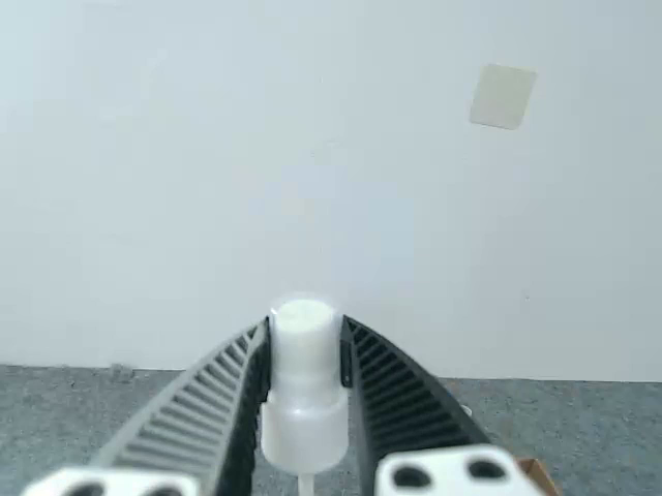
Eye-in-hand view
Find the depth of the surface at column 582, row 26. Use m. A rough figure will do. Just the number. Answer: 0.45
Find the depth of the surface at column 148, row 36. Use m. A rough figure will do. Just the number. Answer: 0.45
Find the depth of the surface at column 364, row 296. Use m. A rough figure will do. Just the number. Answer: 0.59
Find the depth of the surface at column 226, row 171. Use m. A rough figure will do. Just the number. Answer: 0.51
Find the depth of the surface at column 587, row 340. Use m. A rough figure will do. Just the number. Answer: 0.64
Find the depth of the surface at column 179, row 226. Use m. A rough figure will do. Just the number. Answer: 0.54
